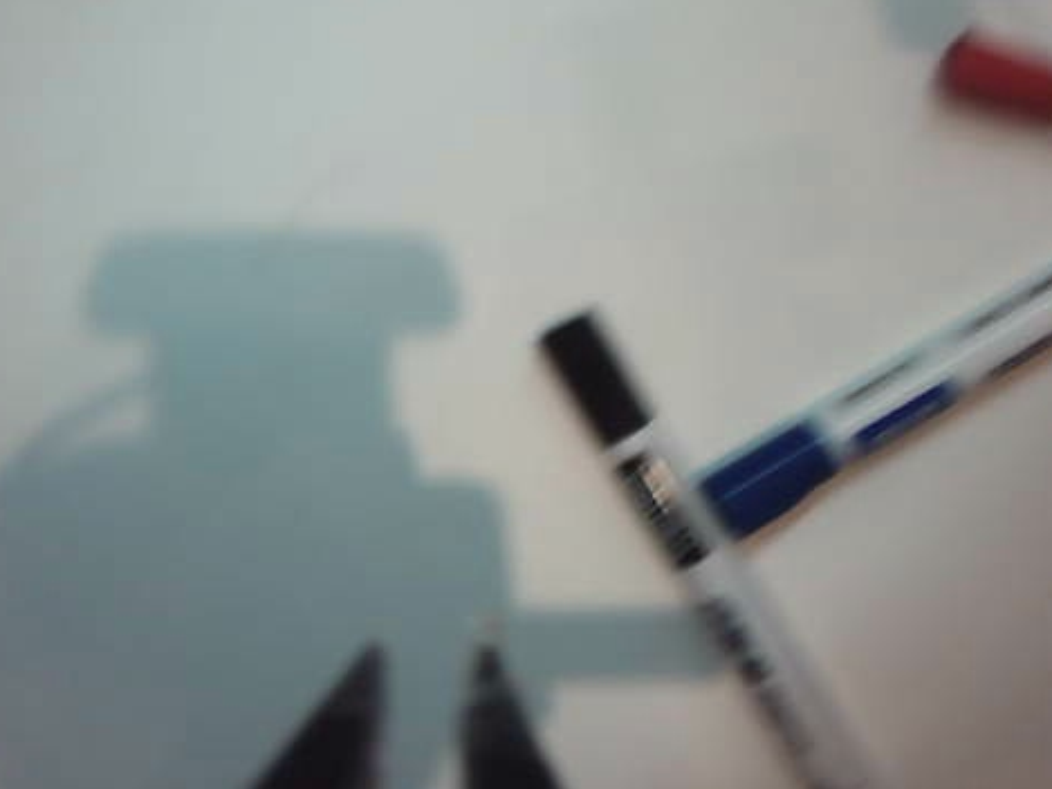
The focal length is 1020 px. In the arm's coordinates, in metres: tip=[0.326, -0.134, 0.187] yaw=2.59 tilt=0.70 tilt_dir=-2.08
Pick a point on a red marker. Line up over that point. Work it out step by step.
Red marker: pixel (990, 72)
Where the gripper would land: (504, 559)
Gap right in the image ≈ 0.120 m
Gap up in the image ≈ 0.123 m
Image right, in the arm's axes = (cos(yaw), sin(yaw)) = (cos(2.59), sin(2.59)) = (-0.852, 0.524)
Image up, in the arm's axes = (-sin(yaw), cos(yaw)) = (-0.524, -0.852)
Move = gap right × image right + gap up × image up = 0.120 × (-0.852, 0.524) + 0.123 × (-0.524, -0.852) = (-0.167, -0.042) m
New position = tip + move = (0.326, -0.134) + (-0.167, -0.042) = (0.159, -0.176) m
Length of the move = √((-0.167)² + (-0.042)²) = 0.172 m
Lined up to begin with (within 0.02 m)? 0.172 ≥ 0.02, so no
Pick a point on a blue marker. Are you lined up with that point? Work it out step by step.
Blue marker: pixel (909, 388)
Where the gripper would land: (504, 559)
Gap right in the image ≈ 0.095 m
Gap up in the image ≈ 0.043 m
Image right, in the arm's axes = (cos(yaw), sin(yaw)) = (cos(2.59), sin(2.59)) = (-0.852, 0.524)
Image up, in the arm's axes = (-sin(yaw), cos(yaw)) = (-0.524, -0.852)
Move = gap right × image right + gap up × image up = 0.095 × (-0.852, 0.524) + 0.043 × (-0.524, -0.852) = (-0.103, 0.013) m
New position = tip + move = (0.326, -0.134) + (-0.103, 0.013) = (0.223, -0.121) m
Length of the move = √((-0.103)² + 0.013²) = 0.104 m
Lined up (within 0.02 m)? 0.104 ≥ 0.02, so no
